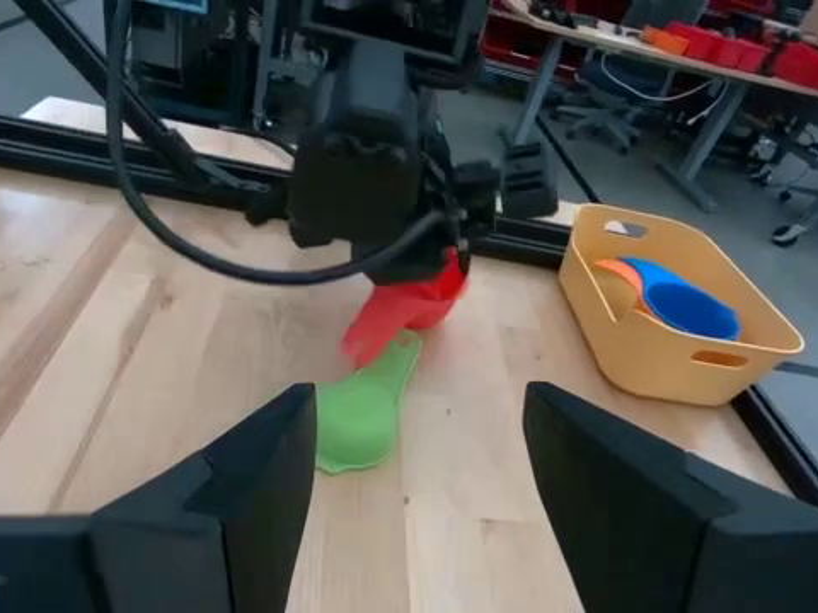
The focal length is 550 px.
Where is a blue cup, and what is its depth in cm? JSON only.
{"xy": [685, 307], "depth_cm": 47.0}
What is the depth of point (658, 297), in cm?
47.3
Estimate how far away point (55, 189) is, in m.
0.508
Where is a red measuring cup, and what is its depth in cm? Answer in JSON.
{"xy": [401, 310], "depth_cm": 38.4}
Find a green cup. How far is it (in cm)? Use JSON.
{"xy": [360, 419], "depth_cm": 33.4}
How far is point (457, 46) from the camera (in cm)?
25.5
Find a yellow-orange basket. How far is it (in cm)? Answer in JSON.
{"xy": [619, 348], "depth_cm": 43.8}
